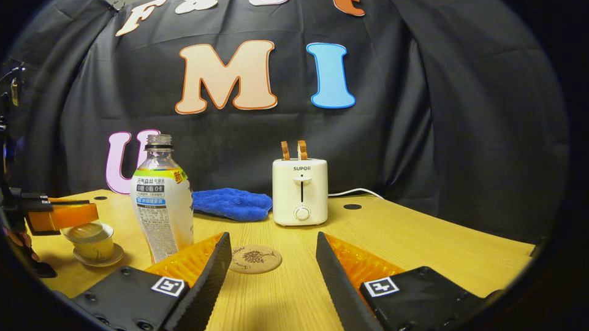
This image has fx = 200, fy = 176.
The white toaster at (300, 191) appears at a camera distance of 507 mm.
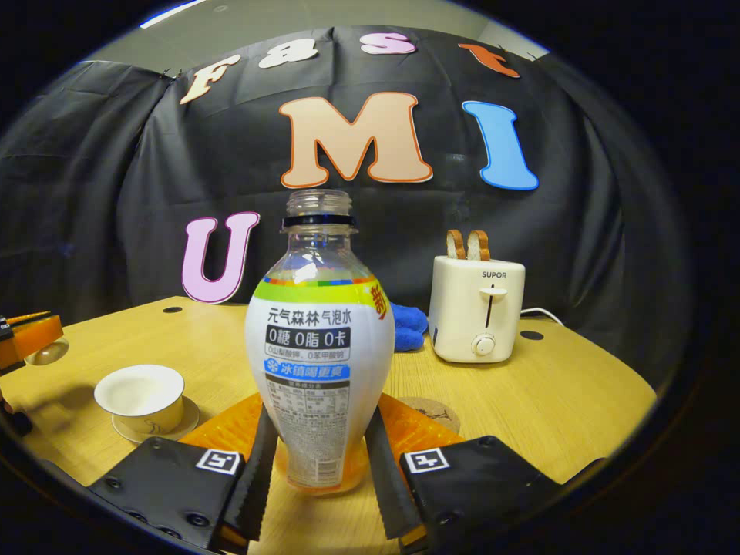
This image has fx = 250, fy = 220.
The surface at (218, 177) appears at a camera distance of 720 mm.
